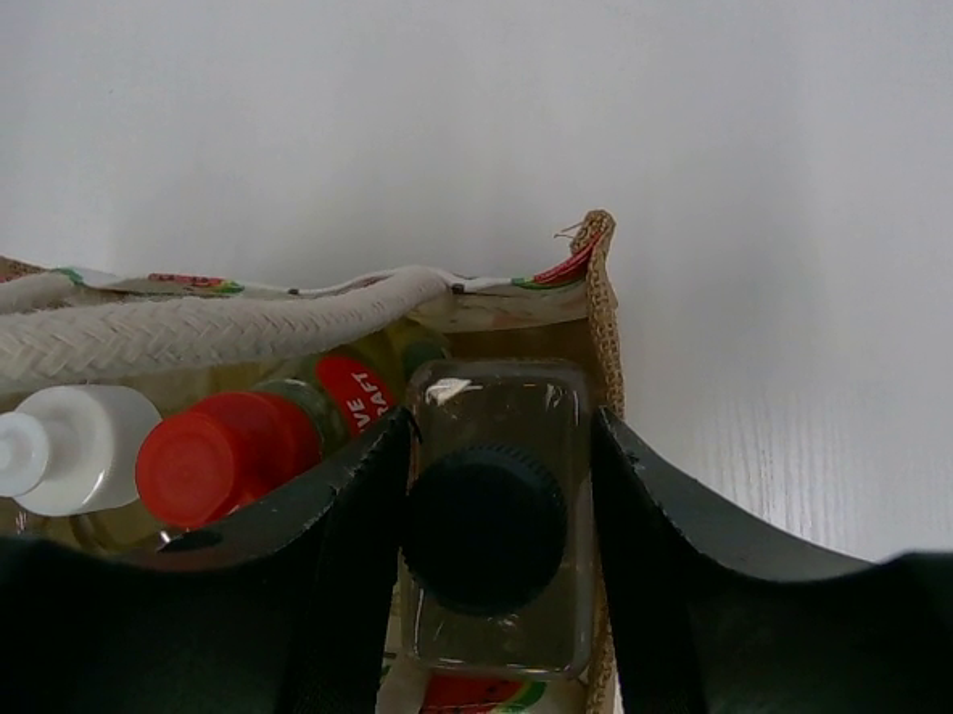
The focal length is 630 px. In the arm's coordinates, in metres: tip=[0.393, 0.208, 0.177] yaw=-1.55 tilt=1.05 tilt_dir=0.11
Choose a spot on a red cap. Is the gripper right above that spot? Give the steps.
Red cap: at (222, 452)
Spot straight below the gripper: (499, 419)
Offset right in the image ≈ -0.042 m
Offset up in the image ≈ -0.008 m
Image right, in the arm's axes = (cos(yaw), sin(yaw)) = (cos(-1.55), sin(-1.55)) = (0.021, -1.000)
Image up, in the arm's axes = (-sin(yaw), cos(yaw)) = (1.000, 0.021)
Move = offset right × image right + offset up × image up = -0.042 × (0.021, -1.000) + (-0.008) × (1.000, 0.021) = (-0.009, 0.042) m
New position = tip + move = (0.393, 0.208) + (-0.009, 0.042) = (0.384, 0.250) m
Length of the move = √((-0.009)² + 0.042²) = 0.043 m
Lined up (within 0.02 m)? 0.043 ≥ 0.02, so no
